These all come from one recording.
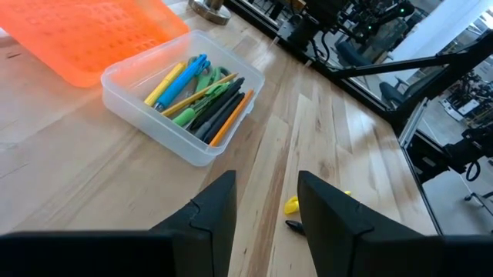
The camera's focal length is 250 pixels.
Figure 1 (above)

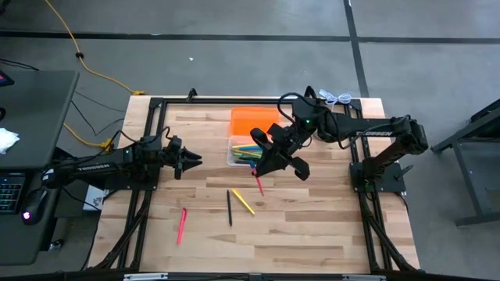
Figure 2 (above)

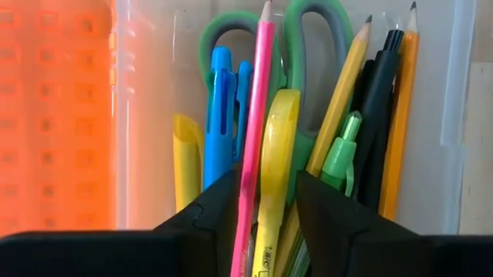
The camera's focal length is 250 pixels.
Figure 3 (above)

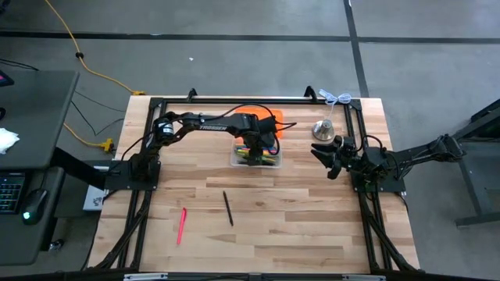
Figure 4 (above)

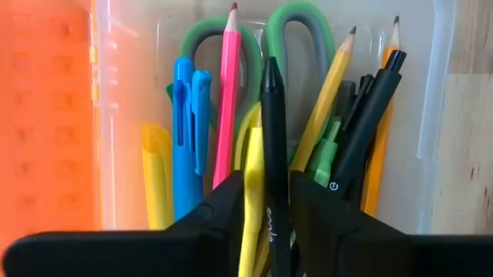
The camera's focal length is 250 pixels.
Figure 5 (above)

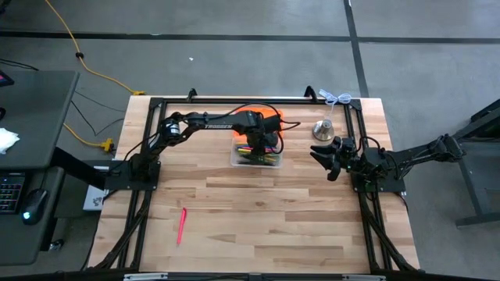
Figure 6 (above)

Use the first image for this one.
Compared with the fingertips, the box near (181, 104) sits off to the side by 8.7 cm left.
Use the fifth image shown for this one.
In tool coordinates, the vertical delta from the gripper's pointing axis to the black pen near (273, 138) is 2.3 cm up.
